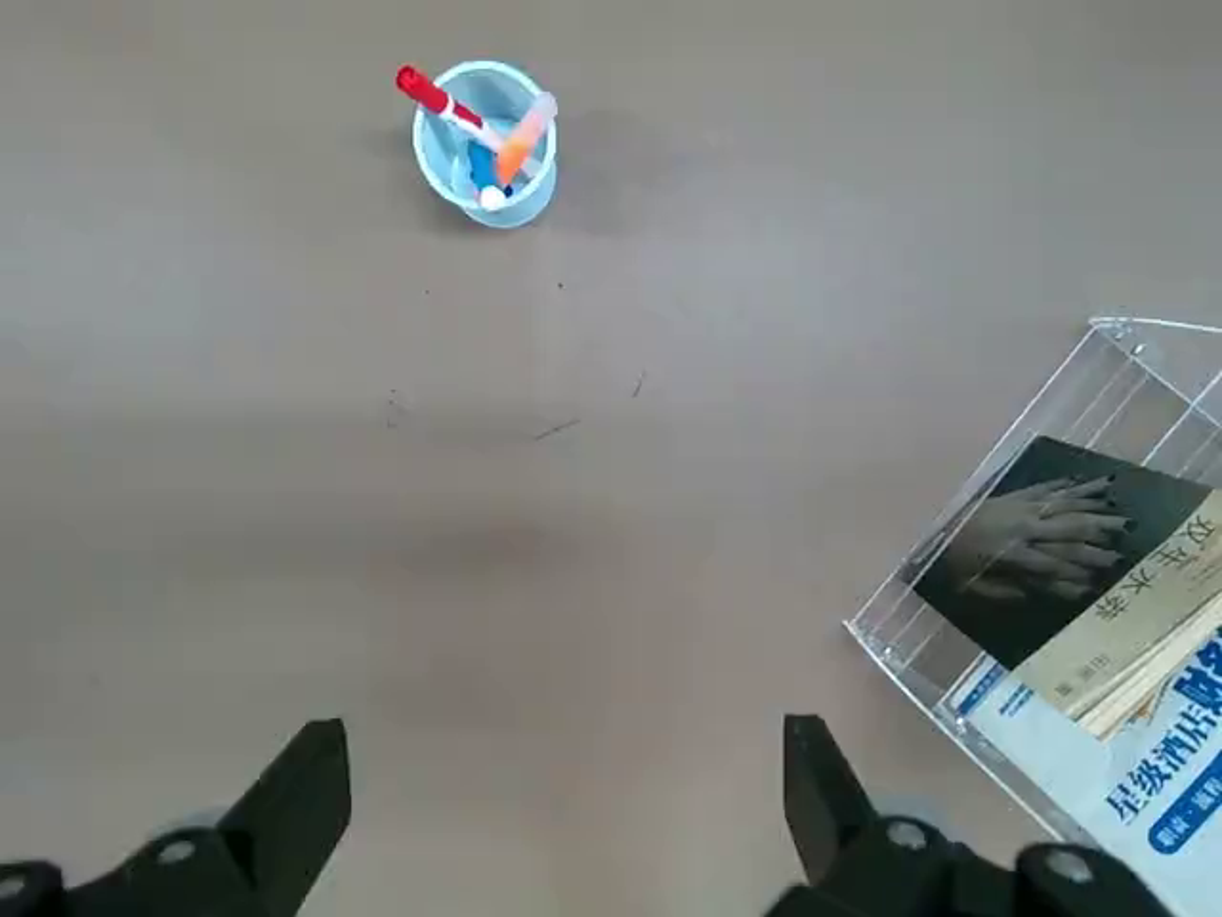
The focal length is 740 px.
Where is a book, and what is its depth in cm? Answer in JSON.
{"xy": [1079, 568], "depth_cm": 47.7}
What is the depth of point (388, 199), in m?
0.565
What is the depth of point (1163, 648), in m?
0.405
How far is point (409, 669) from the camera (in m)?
0.625
